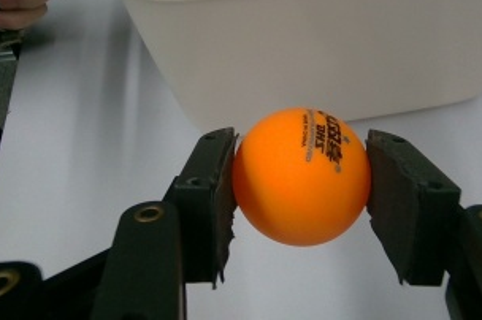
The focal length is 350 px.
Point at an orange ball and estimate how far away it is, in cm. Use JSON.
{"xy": [302, 173], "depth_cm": 7.1}
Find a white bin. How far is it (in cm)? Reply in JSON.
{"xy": [363, 29], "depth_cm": 16.7}
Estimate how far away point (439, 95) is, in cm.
25.1
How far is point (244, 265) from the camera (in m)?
0.229
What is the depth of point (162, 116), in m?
0.282
